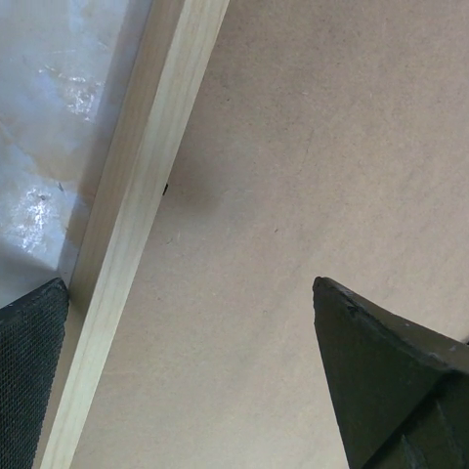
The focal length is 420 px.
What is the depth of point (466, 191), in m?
0.28
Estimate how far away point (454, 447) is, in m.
0.07
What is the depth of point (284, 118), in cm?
17.0
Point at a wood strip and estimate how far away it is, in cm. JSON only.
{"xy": [184, 20], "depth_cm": 11.7}
